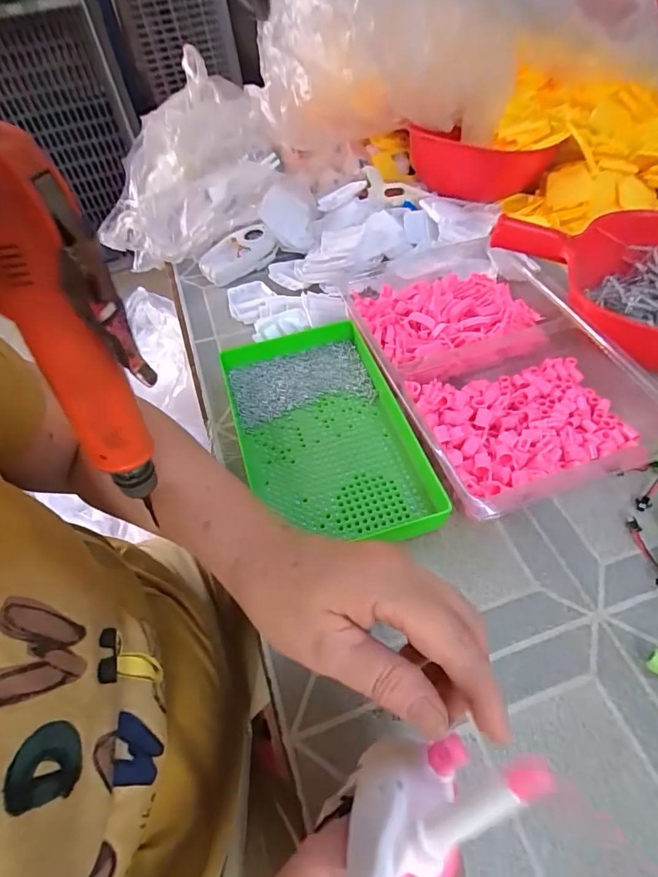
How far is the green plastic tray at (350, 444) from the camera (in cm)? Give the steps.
Endpoints: (339, 321), (393, 542)
Real span ≈ 21.2 cm
Span in the image = sqrt((393 - 339)^2 + (542 - 321)^2) = 228 px
Focal length ≈ 450 px
Depth = focal length * real span / span in the image = 450 * 21.2 / 228 = 41.8 cm
